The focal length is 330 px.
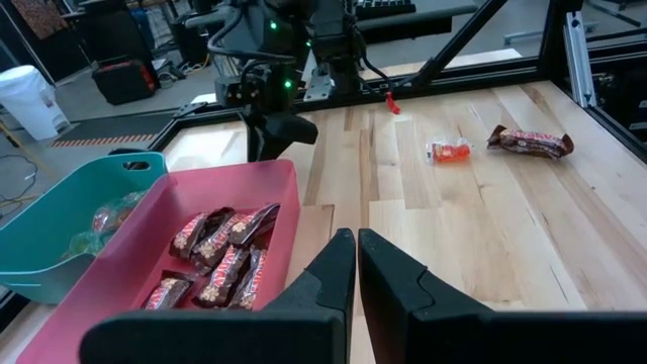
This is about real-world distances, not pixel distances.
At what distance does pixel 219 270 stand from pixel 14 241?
0.262 meters

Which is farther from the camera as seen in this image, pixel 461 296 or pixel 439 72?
pixel 439 72

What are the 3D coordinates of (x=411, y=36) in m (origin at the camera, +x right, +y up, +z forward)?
(0.237, 0.409, 0.899)

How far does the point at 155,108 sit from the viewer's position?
355.9 cm

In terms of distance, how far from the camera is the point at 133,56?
3699 millimetres

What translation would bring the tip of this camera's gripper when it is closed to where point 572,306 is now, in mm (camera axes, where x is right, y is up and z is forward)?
(192, -81, 156)

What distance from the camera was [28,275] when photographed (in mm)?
310

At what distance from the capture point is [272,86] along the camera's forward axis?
1.410 ft

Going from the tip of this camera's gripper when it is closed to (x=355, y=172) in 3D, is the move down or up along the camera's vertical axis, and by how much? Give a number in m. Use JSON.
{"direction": "up", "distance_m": 0.037}

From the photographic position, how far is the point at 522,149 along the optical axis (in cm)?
42.2

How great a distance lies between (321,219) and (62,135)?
419.6cm

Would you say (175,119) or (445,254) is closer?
(445,254)

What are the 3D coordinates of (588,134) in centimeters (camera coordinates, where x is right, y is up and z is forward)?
(35.4, 6.8, 43.7)

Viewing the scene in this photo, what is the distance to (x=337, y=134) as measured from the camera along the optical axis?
561 mm

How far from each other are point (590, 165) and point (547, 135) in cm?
5.8

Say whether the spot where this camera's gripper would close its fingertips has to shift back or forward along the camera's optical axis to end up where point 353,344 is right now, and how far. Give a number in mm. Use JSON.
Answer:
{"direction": "forward", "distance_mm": 167}

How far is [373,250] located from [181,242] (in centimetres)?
34.9

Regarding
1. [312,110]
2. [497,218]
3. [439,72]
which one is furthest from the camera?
[312,110]

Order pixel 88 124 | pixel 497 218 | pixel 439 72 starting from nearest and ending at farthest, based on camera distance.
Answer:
pixel 497 218
pixel 439 72
pixel 88 124

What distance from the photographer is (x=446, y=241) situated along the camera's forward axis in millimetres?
343

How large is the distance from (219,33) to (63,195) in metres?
0.304

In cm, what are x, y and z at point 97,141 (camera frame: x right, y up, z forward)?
(-222.7, 42.9, 315.9)

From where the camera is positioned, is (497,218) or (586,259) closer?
(586,259)

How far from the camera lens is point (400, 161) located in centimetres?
46.9

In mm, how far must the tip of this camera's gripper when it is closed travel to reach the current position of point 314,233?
283

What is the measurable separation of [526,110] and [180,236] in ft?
1.749

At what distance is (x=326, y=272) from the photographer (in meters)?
0.073
